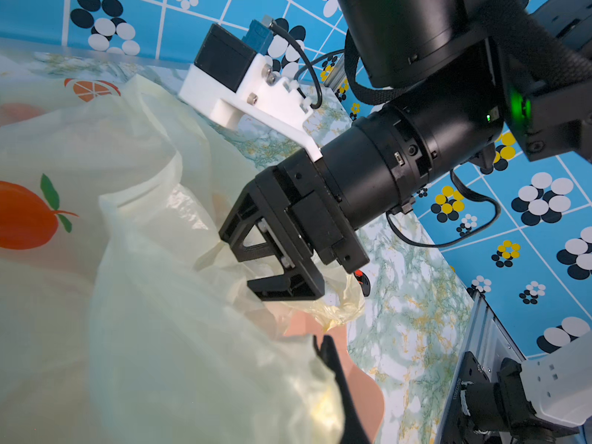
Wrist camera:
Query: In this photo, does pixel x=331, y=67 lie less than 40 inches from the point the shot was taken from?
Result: Yes.
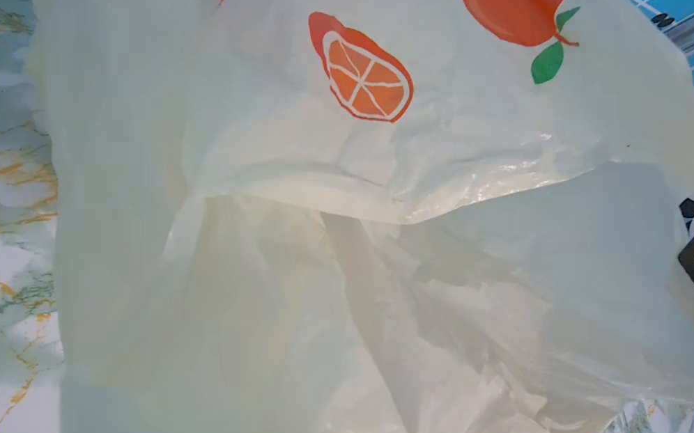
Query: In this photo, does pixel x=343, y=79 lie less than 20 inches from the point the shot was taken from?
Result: Yes.
